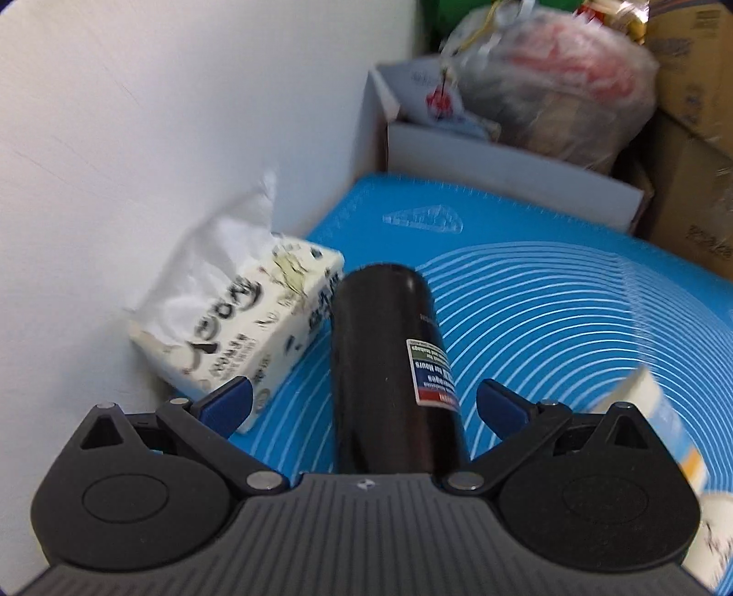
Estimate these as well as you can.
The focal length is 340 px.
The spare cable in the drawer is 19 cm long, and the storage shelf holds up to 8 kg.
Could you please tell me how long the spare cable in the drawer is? 19 cm.
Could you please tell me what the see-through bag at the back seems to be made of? Thin plastic.
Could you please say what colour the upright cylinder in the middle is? The upright cylinder is black.
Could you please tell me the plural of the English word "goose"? Geese.
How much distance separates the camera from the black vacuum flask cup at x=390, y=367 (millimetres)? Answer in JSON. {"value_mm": 152}
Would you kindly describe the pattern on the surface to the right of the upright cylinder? It has thin, pale curved lines that run in parallel arcs.
